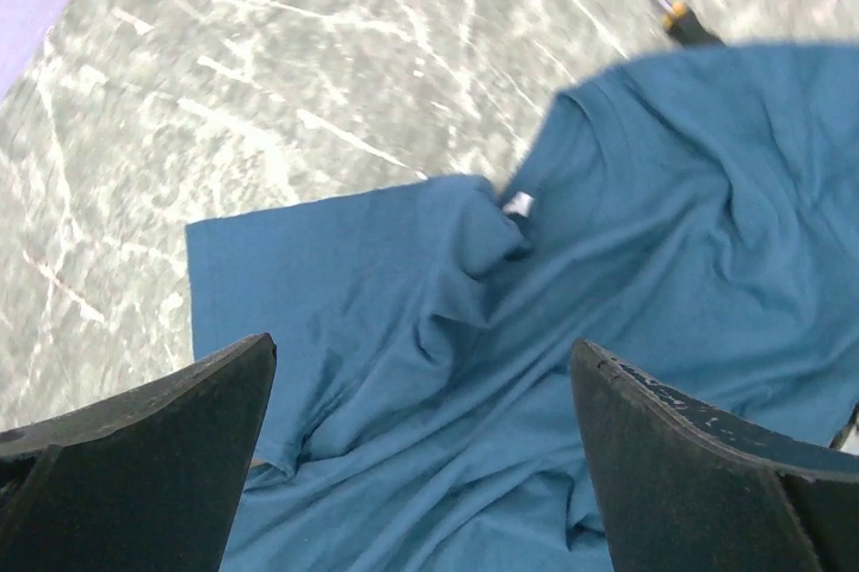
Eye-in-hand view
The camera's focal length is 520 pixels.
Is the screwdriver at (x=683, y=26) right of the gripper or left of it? right
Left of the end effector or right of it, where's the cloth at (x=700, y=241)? right
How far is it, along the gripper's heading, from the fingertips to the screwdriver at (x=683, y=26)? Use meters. 0.281
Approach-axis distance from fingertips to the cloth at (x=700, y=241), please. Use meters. 0.146
